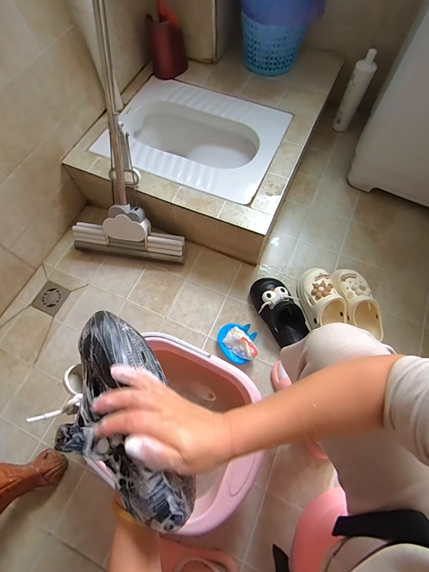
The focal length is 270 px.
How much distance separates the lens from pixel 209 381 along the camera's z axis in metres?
0.678

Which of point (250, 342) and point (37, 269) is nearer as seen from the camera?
point (250, 342)

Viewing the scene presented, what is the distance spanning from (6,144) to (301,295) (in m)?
0.920

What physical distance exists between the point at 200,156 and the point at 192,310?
23.85 inches

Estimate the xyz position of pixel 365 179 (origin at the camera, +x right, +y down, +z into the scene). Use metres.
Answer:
(0.559, -0.395, 1.003)

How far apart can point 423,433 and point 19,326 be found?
1030 mm

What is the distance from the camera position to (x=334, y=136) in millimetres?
1168

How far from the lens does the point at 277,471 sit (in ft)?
2.318

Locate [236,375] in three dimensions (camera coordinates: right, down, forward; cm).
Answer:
(4.8, 19.8, 59.9)

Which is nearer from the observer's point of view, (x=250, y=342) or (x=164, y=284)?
(x=250, y=342)

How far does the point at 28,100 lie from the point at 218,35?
72.7 cm

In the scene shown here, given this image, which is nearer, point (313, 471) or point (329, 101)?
point (313, 471)

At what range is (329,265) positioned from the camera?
0.920 metres

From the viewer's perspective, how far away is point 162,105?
984 mm

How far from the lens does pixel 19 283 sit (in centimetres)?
89.5

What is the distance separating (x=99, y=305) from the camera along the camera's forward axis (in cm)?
89.6

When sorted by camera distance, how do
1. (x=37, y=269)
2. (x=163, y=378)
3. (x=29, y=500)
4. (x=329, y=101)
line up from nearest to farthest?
(x=163, y=378) < (x=29, y=500) < (x=37, y=269) < (x=329, y=101)

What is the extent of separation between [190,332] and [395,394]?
63.1cm

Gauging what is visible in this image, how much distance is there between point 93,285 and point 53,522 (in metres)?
0.638

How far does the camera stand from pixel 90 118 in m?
0.908

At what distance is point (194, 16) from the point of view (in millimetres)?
951

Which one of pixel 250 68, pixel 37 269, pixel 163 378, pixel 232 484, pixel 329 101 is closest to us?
pixel 163 378

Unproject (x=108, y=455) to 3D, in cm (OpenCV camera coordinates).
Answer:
(-11.7, 18.7, 29.9)
